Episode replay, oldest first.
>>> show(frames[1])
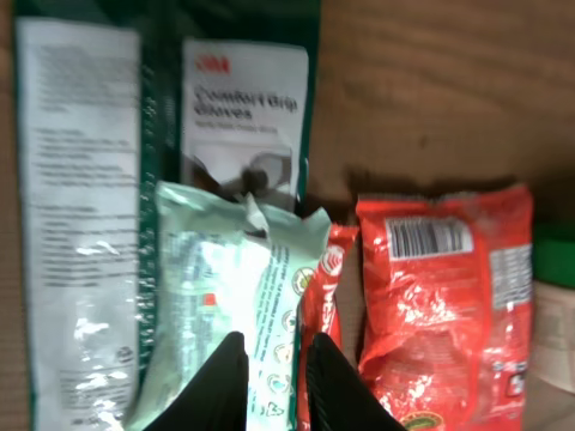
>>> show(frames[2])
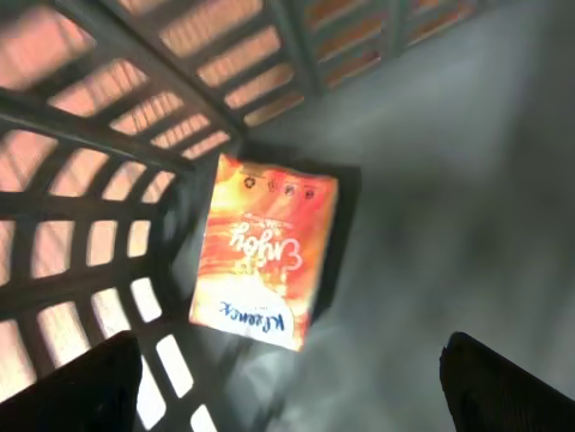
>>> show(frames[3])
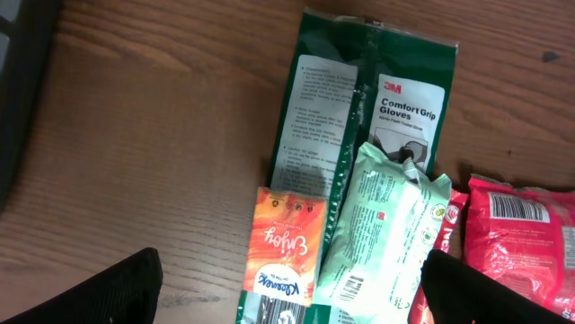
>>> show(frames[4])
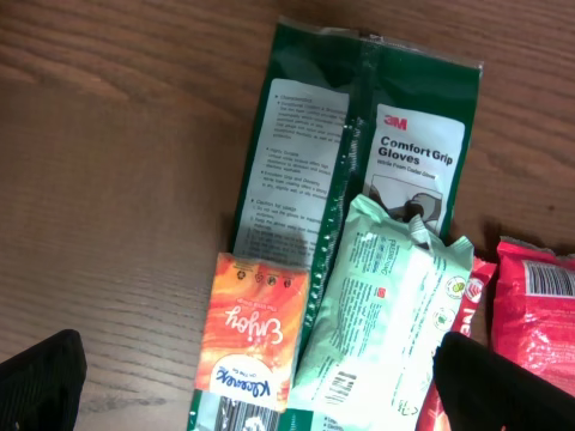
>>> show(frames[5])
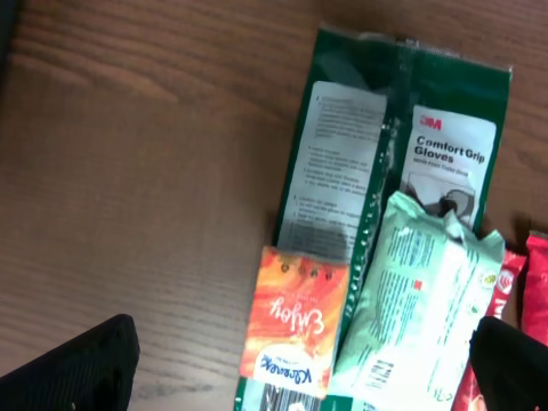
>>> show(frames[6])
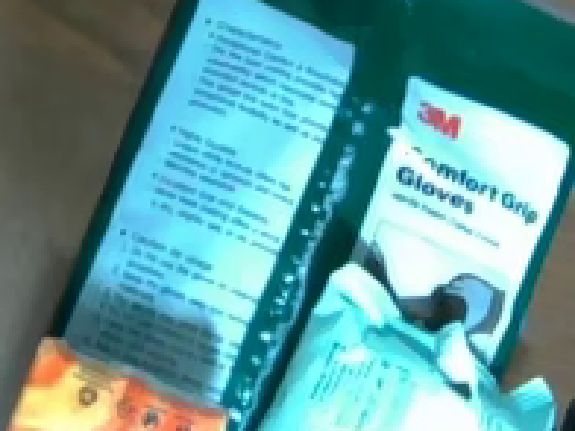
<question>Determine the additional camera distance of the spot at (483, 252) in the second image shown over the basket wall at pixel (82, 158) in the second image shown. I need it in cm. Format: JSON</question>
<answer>{"estimate_cm": 4.1}</answer>
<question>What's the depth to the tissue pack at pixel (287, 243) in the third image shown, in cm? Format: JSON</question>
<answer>{"estimate_cm": 20.1}</answer>
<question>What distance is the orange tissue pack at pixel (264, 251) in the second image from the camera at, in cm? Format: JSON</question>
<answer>{"estimate_cm": 16.2}</answer>
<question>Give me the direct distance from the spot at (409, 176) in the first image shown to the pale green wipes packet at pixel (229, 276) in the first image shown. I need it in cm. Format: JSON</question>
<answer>{"estimate_cm": 11.9}</answer>
